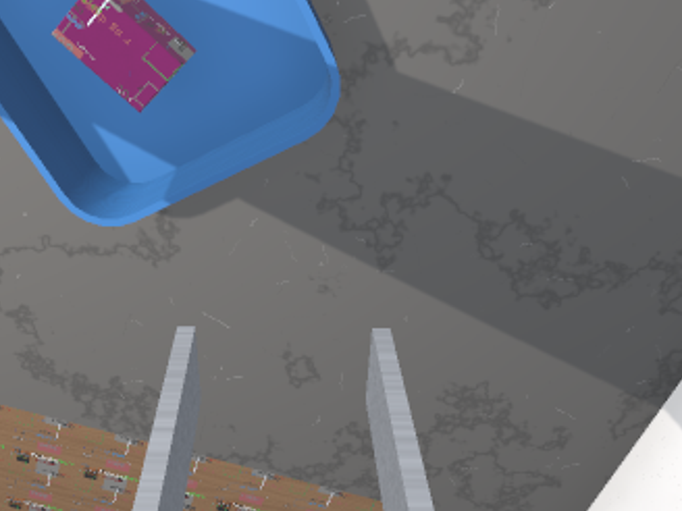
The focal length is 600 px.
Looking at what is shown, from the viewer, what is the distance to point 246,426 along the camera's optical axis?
579 millimetres

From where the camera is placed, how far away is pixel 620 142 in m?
0.461

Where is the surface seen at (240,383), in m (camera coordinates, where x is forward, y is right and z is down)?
(0.553, -0.095, 0.116)

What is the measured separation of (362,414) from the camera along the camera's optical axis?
577 mm

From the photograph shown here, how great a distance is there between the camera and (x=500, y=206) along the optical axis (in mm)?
481

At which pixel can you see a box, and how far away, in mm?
(123,40), 345 mm

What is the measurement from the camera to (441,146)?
45.4 centimetres

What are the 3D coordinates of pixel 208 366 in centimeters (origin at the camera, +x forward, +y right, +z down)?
(54.3, -12.1, 10.0)

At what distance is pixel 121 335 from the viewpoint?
20.54 inches

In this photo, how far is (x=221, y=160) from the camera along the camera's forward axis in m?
0.403

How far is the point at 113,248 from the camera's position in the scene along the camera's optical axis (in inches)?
18.88
